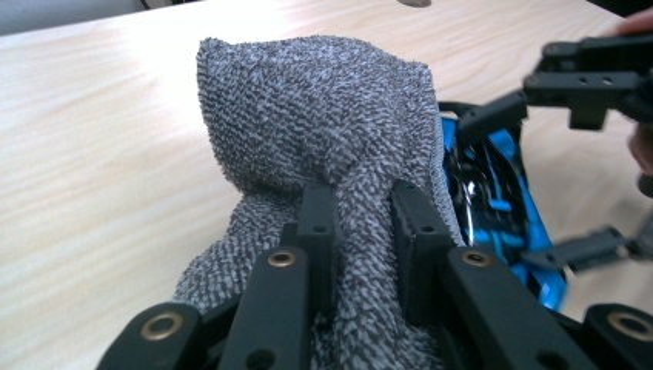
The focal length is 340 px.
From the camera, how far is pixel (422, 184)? Pixel (422, 184) appears at a camera distance of 94 millimeters.
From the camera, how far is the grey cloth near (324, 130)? The grey cloth near (324, 130) appears at a camera distance of 87 millimeters.
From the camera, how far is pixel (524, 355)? Pixel (524, 355) appears at a camera distance of 43 millimeters.
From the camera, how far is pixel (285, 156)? Pixel (285, 156) appears at a camera distance of 91 millimeters.
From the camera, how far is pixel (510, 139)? Pixel (510, 139) appears at a camera distance of 222 millimeters.
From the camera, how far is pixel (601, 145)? Pixel (601, 145) appears at a camera distance of 276 millimeters.
